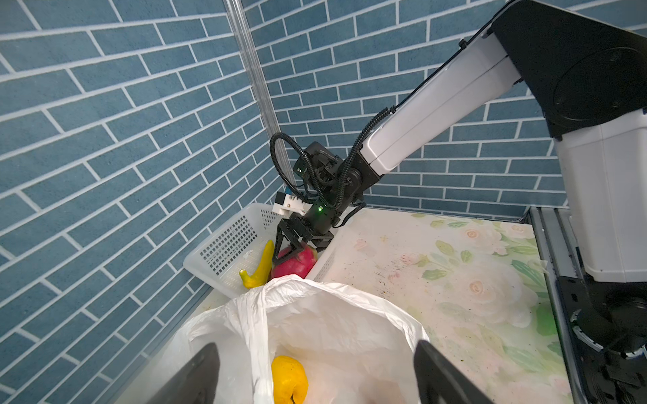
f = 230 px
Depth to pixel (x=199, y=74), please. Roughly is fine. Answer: roughly 566 mm
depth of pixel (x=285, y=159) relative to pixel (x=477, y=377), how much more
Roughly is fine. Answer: roughly 494 mm
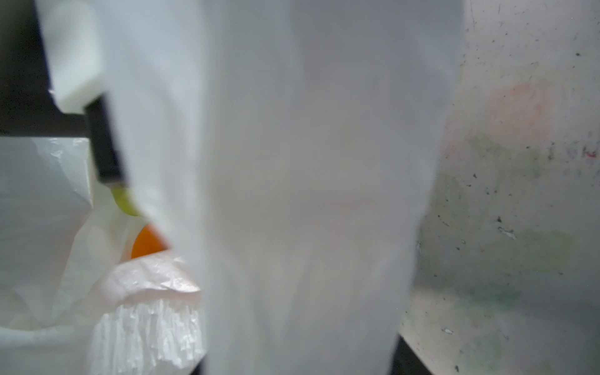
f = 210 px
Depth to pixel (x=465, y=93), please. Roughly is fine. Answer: roughly 174 mm
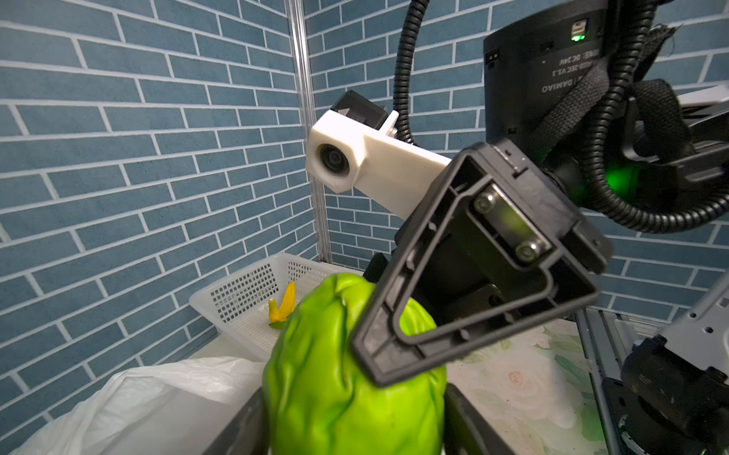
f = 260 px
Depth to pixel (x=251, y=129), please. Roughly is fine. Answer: roughly 646 mm
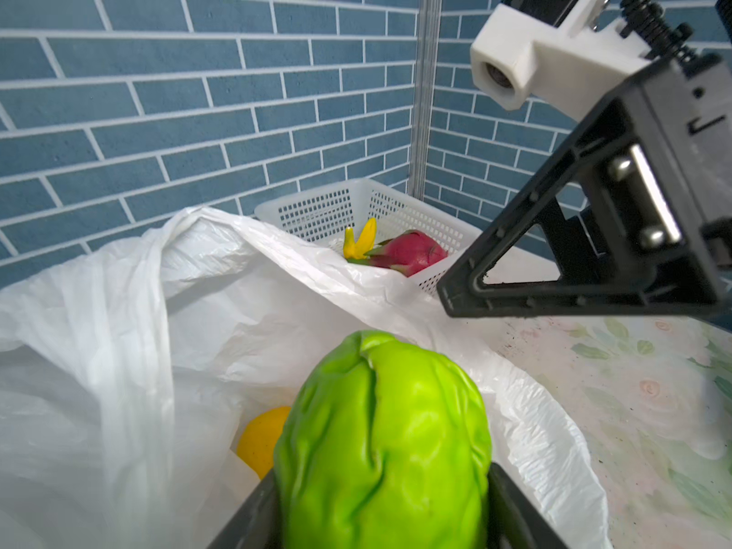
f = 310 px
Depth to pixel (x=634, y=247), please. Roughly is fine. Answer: roughly 88 mm
